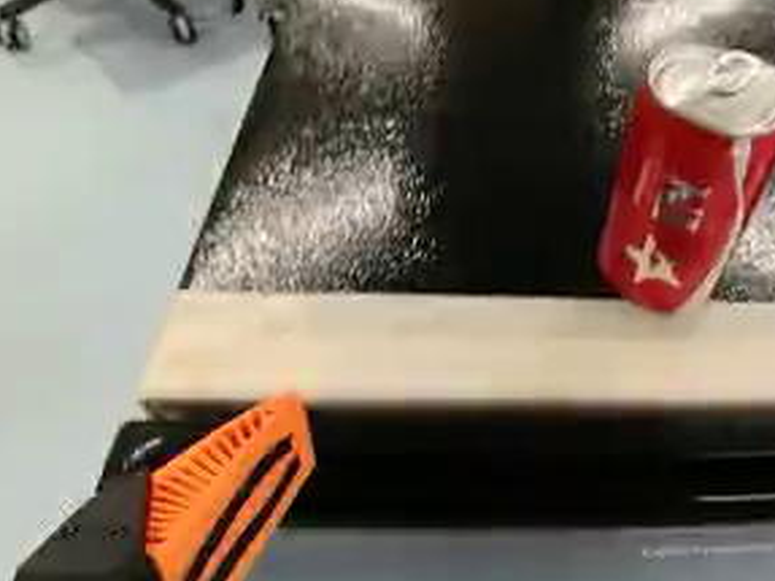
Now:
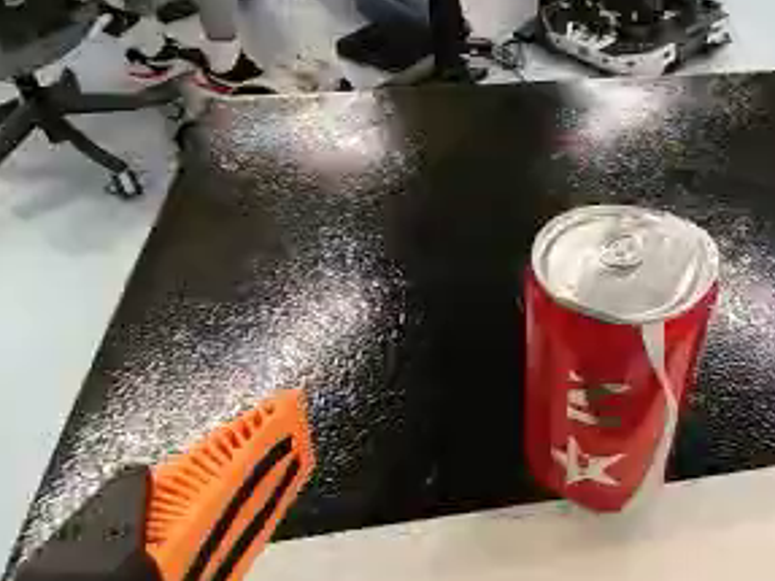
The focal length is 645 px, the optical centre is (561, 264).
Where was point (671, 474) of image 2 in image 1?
[717, 293]
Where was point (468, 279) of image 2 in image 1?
[554, 123]
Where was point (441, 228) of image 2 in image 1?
[531, 77]
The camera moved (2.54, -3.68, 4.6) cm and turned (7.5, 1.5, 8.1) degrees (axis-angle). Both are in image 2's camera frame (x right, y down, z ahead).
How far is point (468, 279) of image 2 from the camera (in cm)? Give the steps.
In image 1: (554, 123)
Lens distortion: small
Corrected for the turn = (554, 123) rotated by (-7.5, -1.5, -8.1) degrees = (524, 213)
Parallax in y = 213 - 279 = -66 px
Pixels from centre = 213 - 264 = -51 px
Depth = (focal length · move down - pixels from centre · move ahead) / parallax = (645 · (-3.68) - (-51) · 4.6) / (-66) = (-2373.6 - (-234.6)) / (-66) = -2139 / (-66) = 32.4 cm
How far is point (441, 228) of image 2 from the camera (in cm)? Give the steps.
In image 1: (531, 77)
Lens distortion: small
Corrected for the turn = (531, 77) rotated by (-7.5, -1.5, -8.1) degrees = (496, 172)
Parallax in y = 172 - 228 = -56 px
Pixels from centre = 172 - 264 = -92 px
Depth = (focal length · move down - pixels from centre · move ahead) / parallax = (645 · (-3.68) - (-92) · 4.6) / (-56) = (-2373.6 - (-423.2)) / (-56) = -1950.4 / (-56) = 34.8 cm
